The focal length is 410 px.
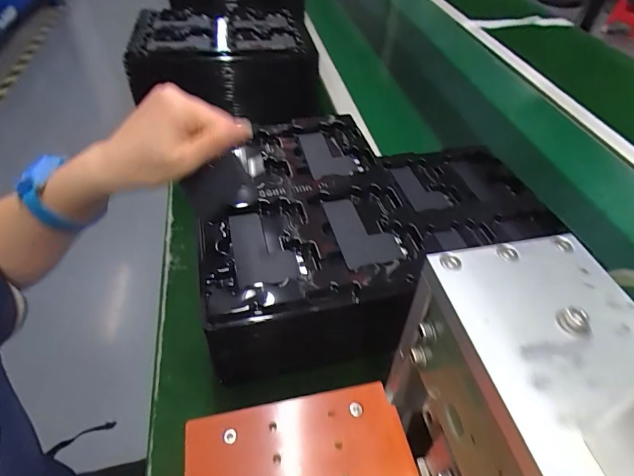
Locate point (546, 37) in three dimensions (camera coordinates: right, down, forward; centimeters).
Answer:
(63.4, -55.4, 114.1)

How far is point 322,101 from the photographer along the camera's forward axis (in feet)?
2.38

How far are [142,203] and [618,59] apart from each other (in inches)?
41.55

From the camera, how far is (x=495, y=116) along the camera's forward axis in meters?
1.04

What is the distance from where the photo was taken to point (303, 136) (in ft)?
1.76

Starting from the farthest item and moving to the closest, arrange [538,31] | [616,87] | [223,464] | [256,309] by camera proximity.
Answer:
[538,31], [616,87], [256,309], [223,464]

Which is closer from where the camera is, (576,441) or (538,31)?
(576,441)

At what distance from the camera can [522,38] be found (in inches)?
45.54

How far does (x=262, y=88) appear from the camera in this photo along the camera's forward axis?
2.299 feet

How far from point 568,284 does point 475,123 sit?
1034 mm

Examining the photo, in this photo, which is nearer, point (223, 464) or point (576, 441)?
point (576, 441)

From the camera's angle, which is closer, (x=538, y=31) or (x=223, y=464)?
(x=223, y=464)

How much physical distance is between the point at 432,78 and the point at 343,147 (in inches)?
28.23

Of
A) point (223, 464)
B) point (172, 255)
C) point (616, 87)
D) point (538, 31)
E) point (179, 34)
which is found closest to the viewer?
point (223, 464)

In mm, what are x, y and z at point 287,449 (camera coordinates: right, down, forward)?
(-19, 134, 262)

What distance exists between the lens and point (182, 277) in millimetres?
491

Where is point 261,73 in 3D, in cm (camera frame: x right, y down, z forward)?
(-8.8, -26.4, 66.1)

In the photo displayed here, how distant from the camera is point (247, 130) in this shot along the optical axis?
1.088 ft

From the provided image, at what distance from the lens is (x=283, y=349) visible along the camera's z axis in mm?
384

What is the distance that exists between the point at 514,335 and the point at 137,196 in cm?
47.8

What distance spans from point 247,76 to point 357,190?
349 millimetres

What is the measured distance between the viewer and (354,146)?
50.7cm

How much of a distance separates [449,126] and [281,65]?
740 mm
